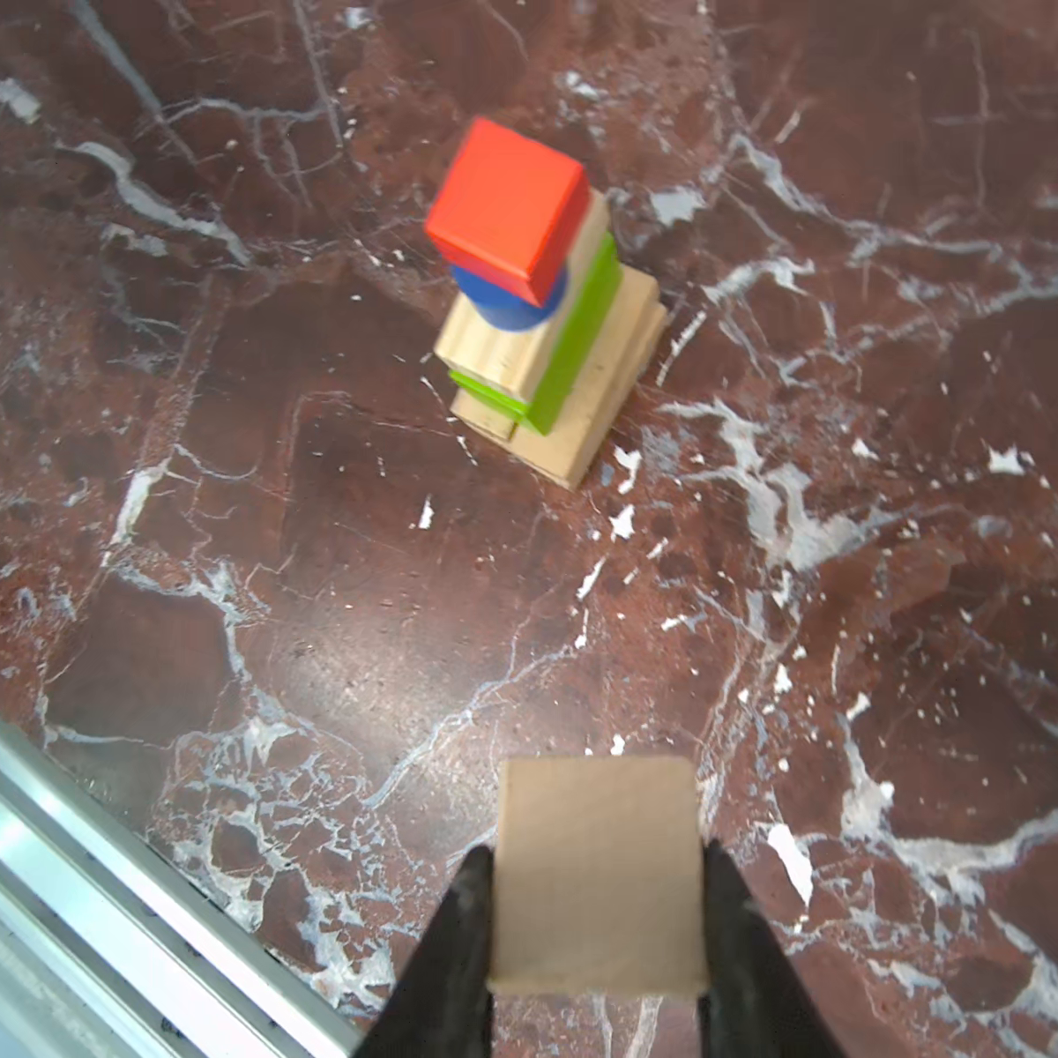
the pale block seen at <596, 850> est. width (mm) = 29
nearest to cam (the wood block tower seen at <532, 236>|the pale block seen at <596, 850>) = pale block
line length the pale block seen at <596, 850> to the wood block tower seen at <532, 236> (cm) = 12.4
